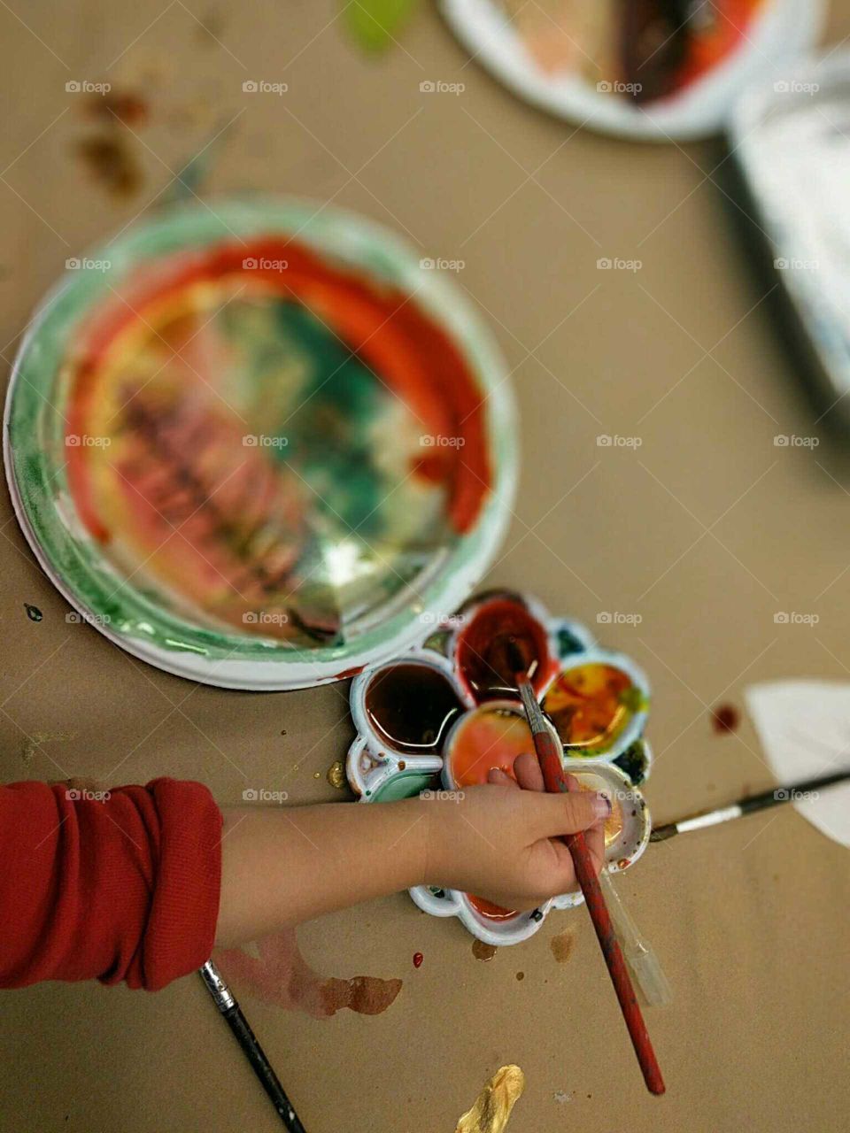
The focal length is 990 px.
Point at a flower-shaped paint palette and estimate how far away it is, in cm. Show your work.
Position in the image: (490, 728)
Opposite edges: (354, 690), (646, 768)
Span in pixels = sqrt((646 - 354)^2 + (768 - 690)^2) = 302 px
True span: about 12.5 cm
Distance = focal length * true span / span in pixels = 990 * 12.5 / 302 = 41.0 cm
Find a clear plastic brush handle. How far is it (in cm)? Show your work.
Position in the image: (636, 950)
Opposite edges: (601, 873), (663, 1006)
Span in pixels = sqrt((663 - 601)^2 + (1006 - 873)^2) = 147 px
True span: about 6.0 cm
Distance = focal length * true span / span in pixels = 990 * 6.0 / 147 = 40.4 cm
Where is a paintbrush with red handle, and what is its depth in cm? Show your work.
Position in the image: (593, 889)
Opposite edges: (521, 660), (658, 1092)
Span in pixels = sqrt((658 - 521)^2 + (1092 - 660)^2) = 453 px
True span: about 16.1 cm
Distance = focal length * true span / span in pixels = 990 * 16.1 / 453 = 35.2 cm
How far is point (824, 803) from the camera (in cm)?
43.9
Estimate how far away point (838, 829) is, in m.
0.439
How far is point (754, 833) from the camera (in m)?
0.433
